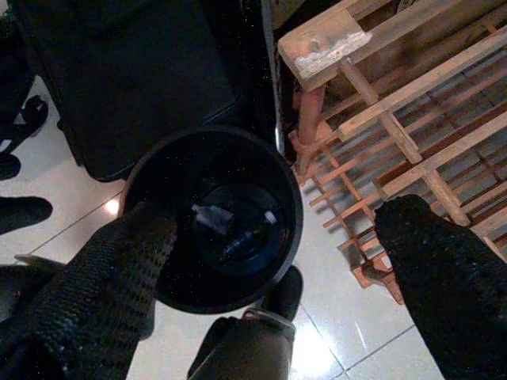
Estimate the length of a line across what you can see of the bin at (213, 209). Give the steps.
Real size ≈ 22.9 cm
Endpoints: (180, 132), (253, 301)
Apparent size = √((253 - 180)² + (301 - 132)²) = 184 px
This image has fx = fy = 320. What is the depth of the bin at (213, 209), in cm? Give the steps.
Distance from the camera = focal length · real size / apparent size = 320 · 22.9 / 184 = 39.8 cm
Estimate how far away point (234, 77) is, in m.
0.431
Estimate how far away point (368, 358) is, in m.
0.582
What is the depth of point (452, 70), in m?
0.221
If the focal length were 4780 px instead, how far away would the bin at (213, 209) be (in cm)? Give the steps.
Distance from the camera = focal length · real size / apparent size = 4780 · 22.9 / 184 = 594.9 cm
